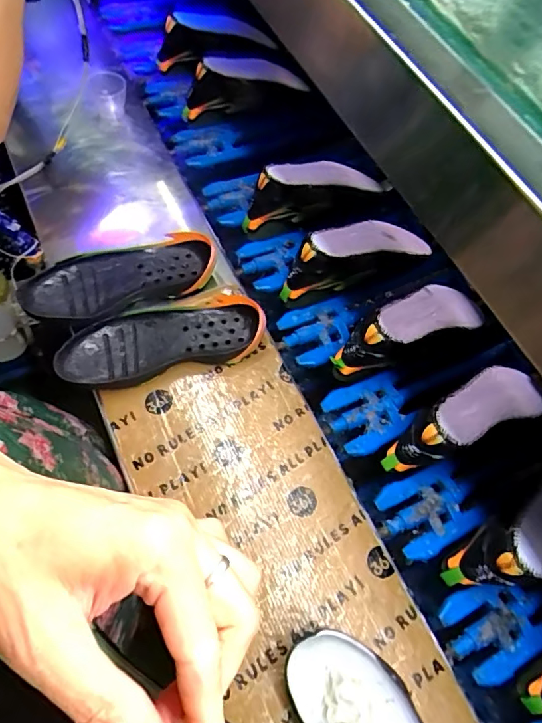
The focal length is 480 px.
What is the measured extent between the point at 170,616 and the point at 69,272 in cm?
57.8

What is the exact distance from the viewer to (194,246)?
673 millimetres

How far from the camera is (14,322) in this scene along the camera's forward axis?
69.5 centimetres

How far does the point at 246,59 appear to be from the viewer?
0.909m

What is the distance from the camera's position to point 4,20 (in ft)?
1.978

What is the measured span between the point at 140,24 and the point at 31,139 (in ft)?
1.122

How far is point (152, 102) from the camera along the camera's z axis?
910mm

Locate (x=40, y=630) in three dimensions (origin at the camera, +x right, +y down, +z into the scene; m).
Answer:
(-0.071, 0.083, 0.148)

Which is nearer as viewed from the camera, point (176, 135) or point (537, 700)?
point (537, 700)

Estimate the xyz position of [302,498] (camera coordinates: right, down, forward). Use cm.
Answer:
(3.7, 15.9, 55.7)

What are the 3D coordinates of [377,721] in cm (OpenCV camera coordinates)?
(10.1, 34.0, 45.3)

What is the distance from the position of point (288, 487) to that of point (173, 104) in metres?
0.738

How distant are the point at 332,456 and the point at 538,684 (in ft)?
1.040

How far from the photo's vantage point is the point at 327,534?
0.543 meters

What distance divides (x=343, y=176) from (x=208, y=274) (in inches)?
12.54

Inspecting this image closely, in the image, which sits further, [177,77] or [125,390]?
[177,77]

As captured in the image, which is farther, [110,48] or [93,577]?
[110,48]

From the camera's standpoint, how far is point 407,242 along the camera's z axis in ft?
2.456

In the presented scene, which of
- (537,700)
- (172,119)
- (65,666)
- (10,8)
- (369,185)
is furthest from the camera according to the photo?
(172,119)

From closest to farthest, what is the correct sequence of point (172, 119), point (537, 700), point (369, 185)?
1. point (537, 700)
2. point (369, 185)
3. point (172, 119)

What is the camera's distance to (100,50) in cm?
95.6

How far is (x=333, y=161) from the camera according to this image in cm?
81.9

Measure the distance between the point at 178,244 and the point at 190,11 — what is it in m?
0.615
